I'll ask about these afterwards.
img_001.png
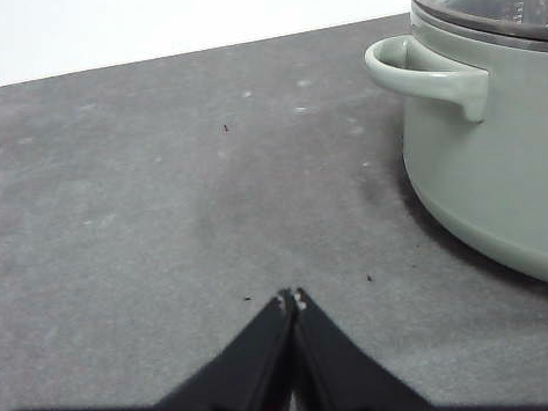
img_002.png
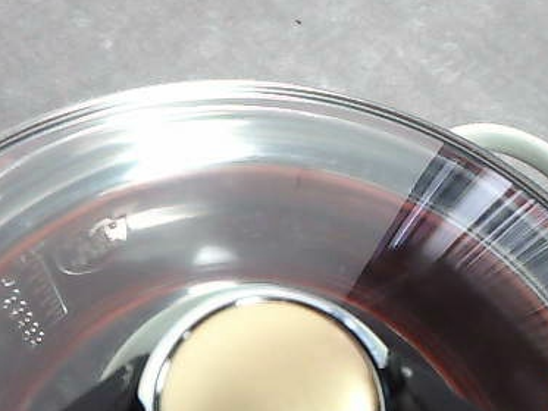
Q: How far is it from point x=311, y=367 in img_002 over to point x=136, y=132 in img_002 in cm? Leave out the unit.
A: 11.5
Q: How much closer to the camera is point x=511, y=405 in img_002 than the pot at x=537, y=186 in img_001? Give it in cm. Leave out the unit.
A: 3.8
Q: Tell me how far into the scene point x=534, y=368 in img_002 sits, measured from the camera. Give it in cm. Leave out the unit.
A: 19.7
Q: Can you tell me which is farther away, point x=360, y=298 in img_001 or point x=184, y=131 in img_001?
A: point x=184, y=131 in img_001
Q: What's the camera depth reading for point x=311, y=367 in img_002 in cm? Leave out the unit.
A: 11.5
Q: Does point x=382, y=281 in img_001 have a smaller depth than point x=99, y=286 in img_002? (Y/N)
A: N
